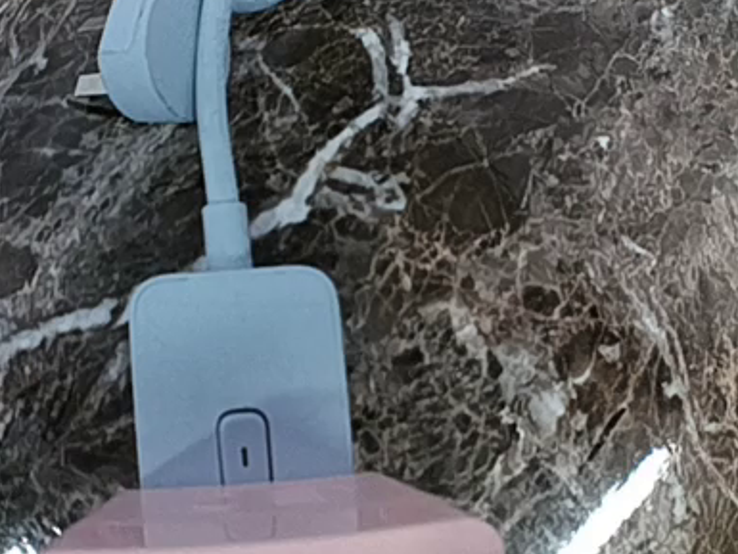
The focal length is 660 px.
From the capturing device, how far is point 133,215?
0.525ft

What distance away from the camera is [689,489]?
0.168 m

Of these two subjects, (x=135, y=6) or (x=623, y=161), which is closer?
(x=135, y=6)

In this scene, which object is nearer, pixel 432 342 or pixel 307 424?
pixel 307 424

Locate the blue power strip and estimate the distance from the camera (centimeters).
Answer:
(238, 380), 12.8 centimeters

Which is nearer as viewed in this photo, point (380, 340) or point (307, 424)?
point (307, 424)

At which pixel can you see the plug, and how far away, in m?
(152,41), 0.140 m

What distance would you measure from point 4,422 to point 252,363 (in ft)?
0.239

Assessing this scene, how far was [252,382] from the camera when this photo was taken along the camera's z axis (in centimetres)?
12.8

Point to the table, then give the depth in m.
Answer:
(669, 179), 0.184 m

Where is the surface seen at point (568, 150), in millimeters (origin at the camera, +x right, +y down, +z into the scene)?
(57, -36, 180)

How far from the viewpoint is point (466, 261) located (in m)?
0.170

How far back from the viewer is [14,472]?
0.472 ft

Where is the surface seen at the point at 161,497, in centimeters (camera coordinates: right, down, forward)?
(-3.7, 4.0, 11.0)

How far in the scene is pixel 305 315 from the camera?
0.133 meters

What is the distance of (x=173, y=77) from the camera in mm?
145

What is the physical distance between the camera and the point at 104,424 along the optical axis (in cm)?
15.0

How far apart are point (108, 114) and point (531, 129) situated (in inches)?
4.60

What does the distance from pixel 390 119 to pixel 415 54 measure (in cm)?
2.2

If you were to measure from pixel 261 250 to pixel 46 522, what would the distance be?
8.9 centimetres
